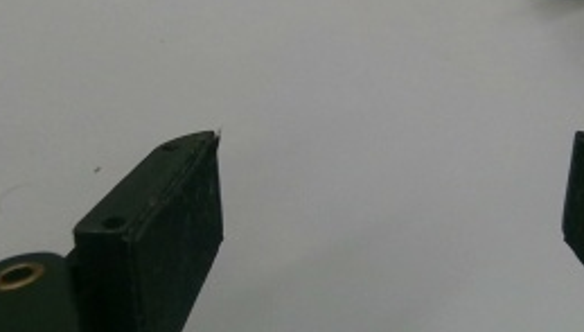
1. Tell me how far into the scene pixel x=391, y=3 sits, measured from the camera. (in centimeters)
31.7 cm
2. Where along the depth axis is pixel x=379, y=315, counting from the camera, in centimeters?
18.6 cm
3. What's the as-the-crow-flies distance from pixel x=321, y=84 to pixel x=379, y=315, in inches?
5.1 in
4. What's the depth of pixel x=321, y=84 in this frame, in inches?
10.5 in
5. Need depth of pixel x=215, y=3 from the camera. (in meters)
0.313 m
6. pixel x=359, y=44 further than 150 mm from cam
Yes
